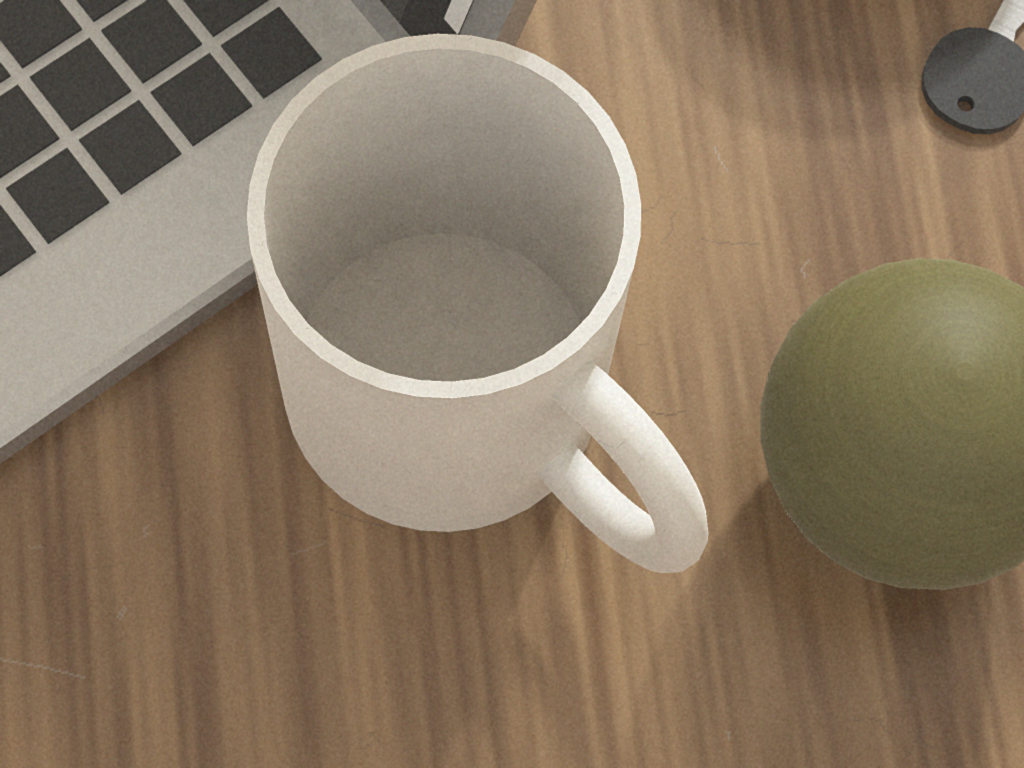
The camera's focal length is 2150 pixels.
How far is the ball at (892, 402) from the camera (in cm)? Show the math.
Physical size ~ 6.4 cm
Opposite edges: (892, 262), (892, 585)
Size in the image = 585 - 262 = 323 px
Distance = focal length * physical size / size in the image = 2150 * 6.4 / 323 = 42.6 cm
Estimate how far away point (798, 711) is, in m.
0.448
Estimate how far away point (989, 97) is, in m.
0.491
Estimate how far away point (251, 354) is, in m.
0.468
